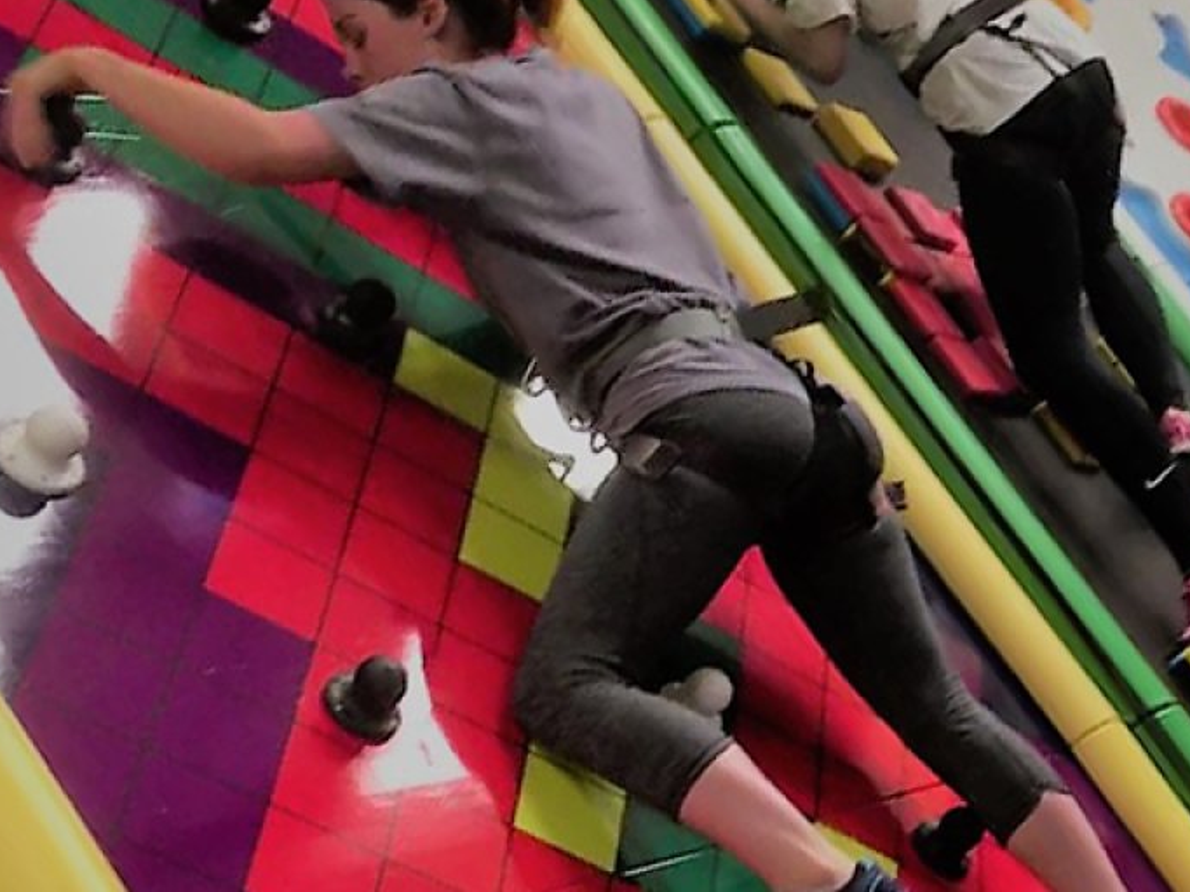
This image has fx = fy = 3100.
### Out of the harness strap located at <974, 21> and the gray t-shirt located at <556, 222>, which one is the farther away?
the harness strap

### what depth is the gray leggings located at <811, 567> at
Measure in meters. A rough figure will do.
about 3.6 m

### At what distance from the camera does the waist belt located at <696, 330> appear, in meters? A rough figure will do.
about 3.5 m

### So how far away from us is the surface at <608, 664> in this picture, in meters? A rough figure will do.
about 3.4 m

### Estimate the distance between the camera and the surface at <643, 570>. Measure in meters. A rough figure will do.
about 3.4 m

